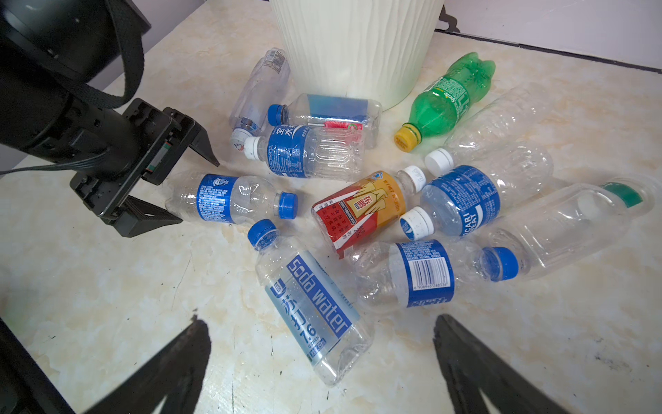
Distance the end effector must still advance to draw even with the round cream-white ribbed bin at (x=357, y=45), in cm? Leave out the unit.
25
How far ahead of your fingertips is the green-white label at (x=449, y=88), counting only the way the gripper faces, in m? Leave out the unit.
0.26
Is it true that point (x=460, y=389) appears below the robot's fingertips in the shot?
yes
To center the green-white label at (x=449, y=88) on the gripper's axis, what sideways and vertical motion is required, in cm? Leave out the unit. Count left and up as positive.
[-17, 7]
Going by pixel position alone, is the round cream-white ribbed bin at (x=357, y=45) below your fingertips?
no
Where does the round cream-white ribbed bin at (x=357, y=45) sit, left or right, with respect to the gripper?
right
